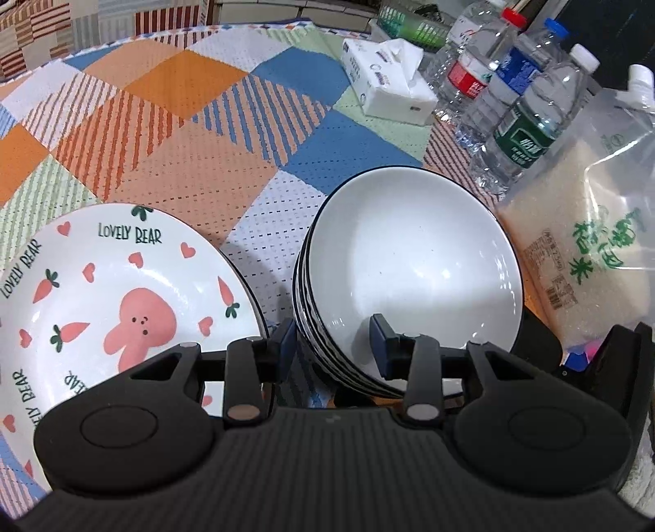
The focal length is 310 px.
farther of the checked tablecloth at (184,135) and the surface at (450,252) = The checked tablecloth at (184,135).
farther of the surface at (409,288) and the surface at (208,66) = The surface at (208,66).
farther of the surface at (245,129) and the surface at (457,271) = The surface at (245,129).
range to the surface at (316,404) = 0.194 m.
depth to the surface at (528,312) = 0.185 m.
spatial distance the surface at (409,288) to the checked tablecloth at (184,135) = 0.255 m.
